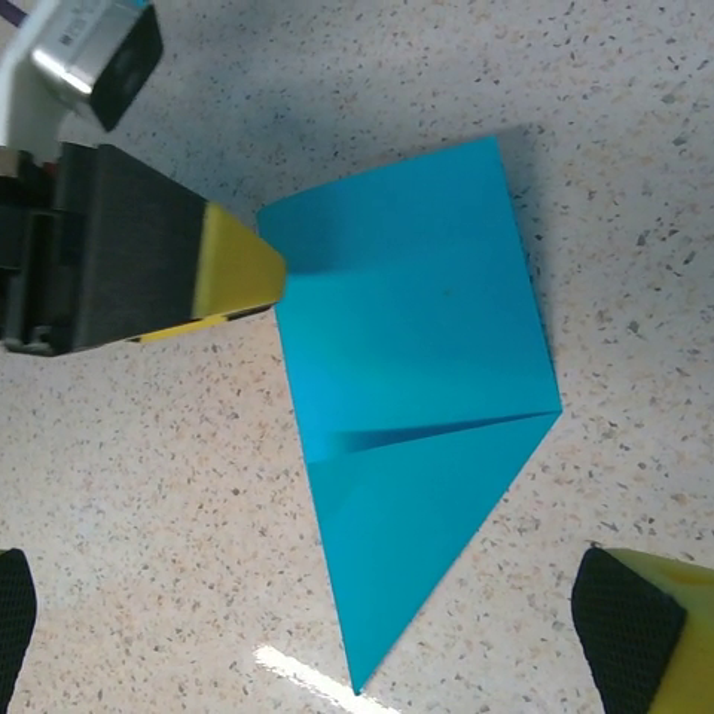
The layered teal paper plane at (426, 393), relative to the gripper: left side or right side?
Right.
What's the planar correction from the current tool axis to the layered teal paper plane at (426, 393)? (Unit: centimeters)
4.9cm right, 3.9cm down.
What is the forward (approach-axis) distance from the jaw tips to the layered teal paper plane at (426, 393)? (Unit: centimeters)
About 13.0cm.
